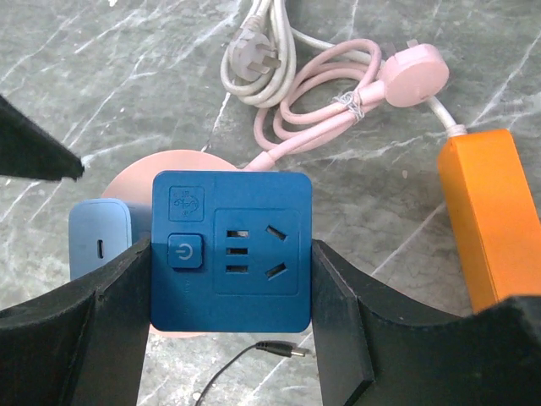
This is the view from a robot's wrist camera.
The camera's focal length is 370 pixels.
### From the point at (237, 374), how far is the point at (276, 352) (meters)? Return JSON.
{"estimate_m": 0.036}

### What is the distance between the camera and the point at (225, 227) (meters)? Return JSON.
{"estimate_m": 0.133}

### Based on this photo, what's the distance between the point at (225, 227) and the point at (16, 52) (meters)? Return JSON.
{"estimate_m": 0.427}

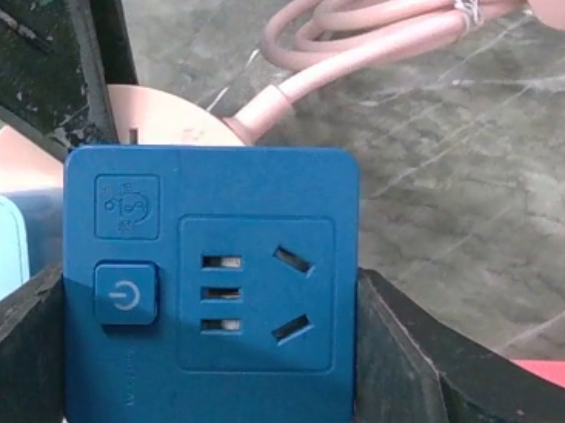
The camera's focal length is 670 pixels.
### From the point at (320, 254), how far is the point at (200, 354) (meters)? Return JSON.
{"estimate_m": 0.031}

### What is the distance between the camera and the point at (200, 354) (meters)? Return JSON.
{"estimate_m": 0.132}

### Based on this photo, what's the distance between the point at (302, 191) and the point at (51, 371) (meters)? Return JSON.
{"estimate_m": 0.059}

